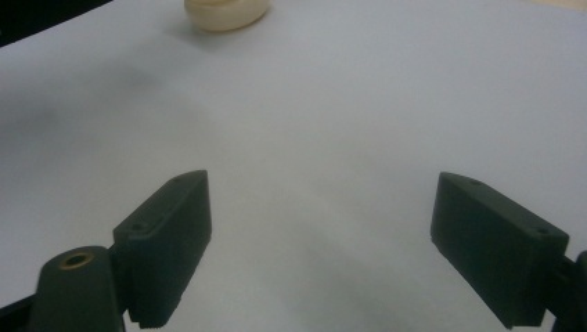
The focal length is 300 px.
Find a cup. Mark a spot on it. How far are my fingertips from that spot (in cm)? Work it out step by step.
Where the fingertips would meet: at (316, 189), depth ≈ 11.2 cm
Cup: at (224, 15), depth ≈ 33.0 cm
Forward = object depth - fingertip depth = 33.0 - 11.2 = 21.8 cm
Right of the fingertips ≈ -8.3 cm
Down from the fingertips ≈ -17.5 cm
Total distance = √(forward² + right² + down²) = √(21.8² + (-8.3)² + (-17.5)²) = 29.2 cm
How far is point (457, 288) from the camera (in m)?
0.14
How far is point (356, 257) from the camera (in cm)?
16.2
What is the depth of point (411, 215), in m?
0.17
